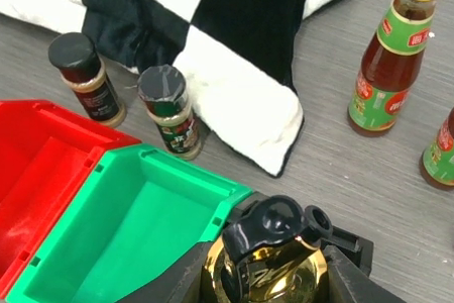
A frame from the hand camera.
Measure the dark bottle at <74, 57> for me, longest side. 106 mm
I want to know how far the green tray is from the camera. 435 mm
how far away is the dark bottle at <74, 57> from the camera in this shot 377 mm
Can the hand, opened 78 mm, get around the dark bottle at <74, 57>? Yes
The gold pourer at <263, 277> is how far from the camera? 116 mm
